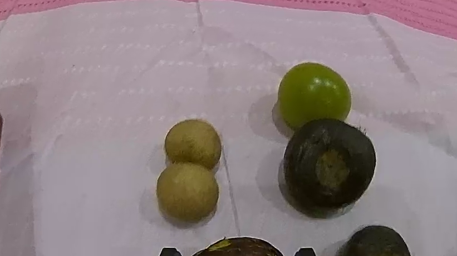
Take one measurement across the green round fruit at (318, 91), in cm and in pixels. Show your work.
Actual span ≈ 3.5 cm
Edges: (278, 100), (348, 86)
Apparent span = √((348 − 278)² + (100 − 86)²) = 71 px
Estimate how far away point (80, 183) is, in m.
0.144
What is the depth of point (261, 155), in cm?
16.5
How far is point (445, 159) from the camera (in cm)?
17.9
